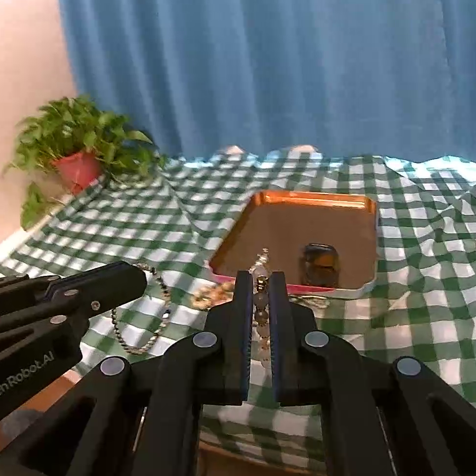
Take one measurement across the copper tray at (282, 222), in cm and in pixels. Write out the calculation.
True span ≈ 25.3 cm
Opposite edges: (225, 237), (375, 246)
Apparent span = sqrt((375 - 225)^2 + (246 - 237)^2) = 150 px
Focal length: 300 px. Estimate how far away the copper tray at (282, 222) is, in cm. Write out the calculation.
Distance = focal length * true span / apparent span = 300 * 25.3 / 150 = 50.6 cm
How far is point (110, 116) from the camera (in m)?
0.692
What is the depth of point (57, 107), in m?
0.696
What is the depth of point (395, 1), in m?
0.479
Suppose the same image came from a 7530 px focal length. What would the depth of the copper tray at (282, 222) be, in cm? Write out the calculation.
Distance = focal length * true span / apparent span = 7530 * 25.3 / 150 = 1270.1 cm
